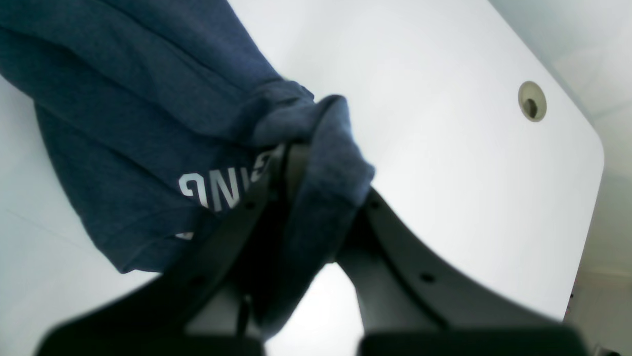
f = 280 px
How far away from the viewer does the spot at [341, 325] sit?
286 millimeters
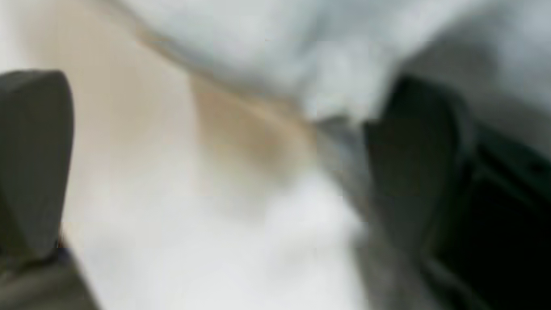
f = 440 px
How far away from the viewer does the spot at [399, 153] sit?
90 millimeters
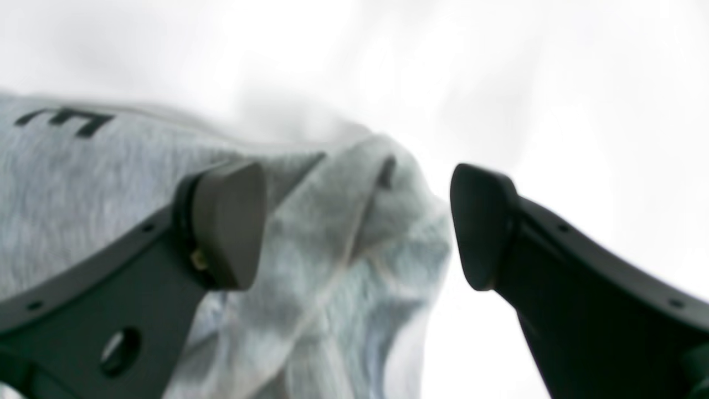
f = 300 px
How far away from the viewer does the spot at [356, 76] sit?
168 millimeters
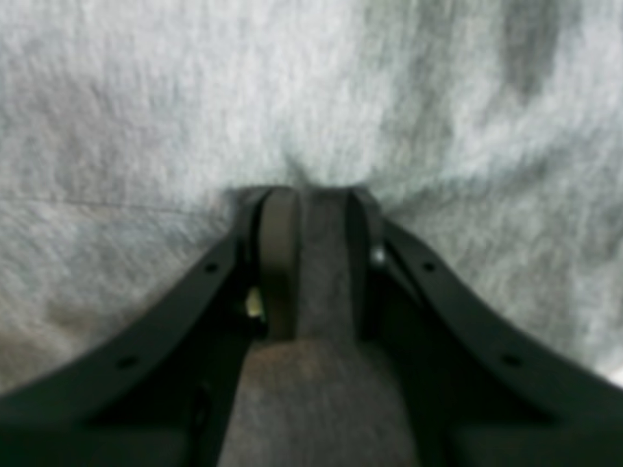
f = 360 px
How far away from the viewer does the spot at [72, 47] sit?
114 millimeters
